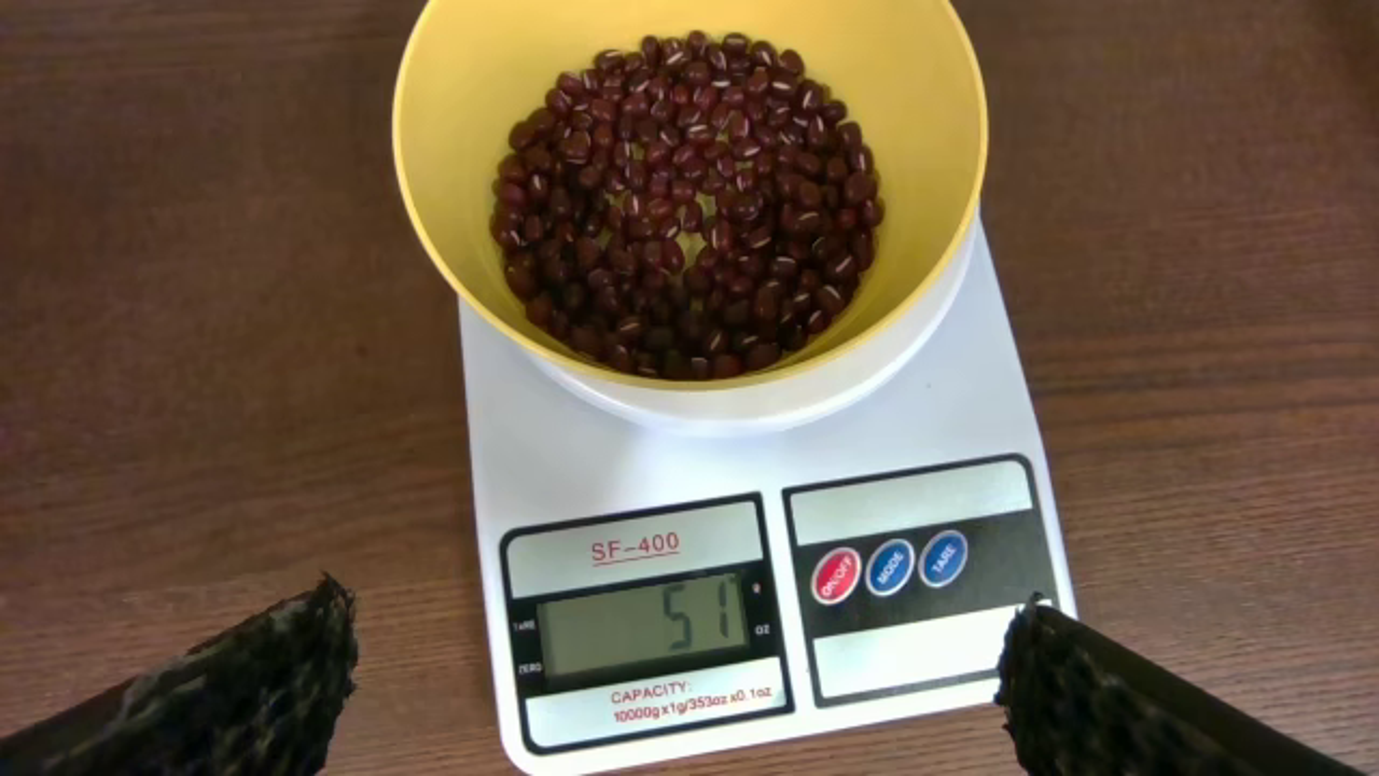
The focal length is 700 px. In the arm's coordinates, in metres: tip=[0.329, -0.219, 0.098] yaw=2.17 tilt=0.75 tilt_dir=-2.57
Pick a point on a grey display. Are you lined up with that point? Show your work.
Grey display: pixel (658, 621)
Going straight down, the gripper lands at: (678, 619)
Gap right in the picture ≈ -0.005 m
Gap up in the picture ≈ 0.000 m
Picture right, in the arm's axes = (cos(yaw), sin(yaw)) = (cos(2.17), sin(2.17)) = (-0.564, 0.826)
Picture up, in the arm's axes = (-sin(yaw), cos(yaw)) = (-0.826, -0.564)
Move = gap right * picture right + gap up * picture up = -0.005 * (-0.564, 0.826) + 0.000 * (-0.826, -0.564) = (0.003, -0.004) m
New position = tip + move = (0.329, -0.219) + (0.003, -0.004) = (0.332, -0.223) m
Distance to move = sqrt(0.003^2 + (-0.004)^2) = 0.005 m
Lined up (within 0.02 m)? 0.005 < 0.02, so yes
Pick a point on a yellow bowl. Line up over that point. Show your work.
Yellow bowl: pixel (884, 46)
Going straight down, the gripper lands at: (678, 619)
Gap right in the picture ≈ 0.048 m
Gap up in the picture ≈ 0.131 m
Picture right, in the arm's axes = (cos(yaw), sin(yaw)) = (cos(2.17), sin(2.17)) = (-0.564, 0.826)
Picture up, in the arm's axes = (-sin(yaw), cos(yaw)) = (-0.826, -0.564)
Move = gap right * picture right + gap up * picture up = 0.048 * (-0.564, 0.826) + 0.131 * (-0.826, -0.564) = (-0.135, -0.034) m
New position = tip + move = (0.329, -0.219) + (-0.135, -0.034) = (0.194, -0.253) m
Distance to move = sqrt((-0.135)^2 + (-0.034)^2) = 0.139 m
Lined up already (within 0.02 m)? 0.139 >= 0.02, so no
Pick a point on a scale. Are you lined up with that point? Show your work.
Scale: pixel (759, 589)
Going straight down, the gripper lands at: (678, 619)
Gap right in the picture ≈ 0.021 m
Gap up in the picture ≈ 0.008 m
Picture right, in the arm's axes = (cos(yaw), sin(yaw)) = (cos(2.17), sin(2.17)) = (-0.564, 0.826)
Picture up, in the arm's axes = (-sin(yaw), cos(yaw)) = (-0.826, -0.564)
Move = gap right * picture right + gap up * picture up = 0.021 * (-0.564, 0.826) + 0.008 * (-0.826, -0.564) = (-0.018, 0.013) m
New position = tip + move = (0.329, -0.219) + (-0.018, 0.013) = (0.311, -0.206) m
Distance to move = sqrt((-0.018)^2 + 0.013^2) = 0.022 m
Lined up (within 0.02 m)? 0.022 >= 0.02, so no
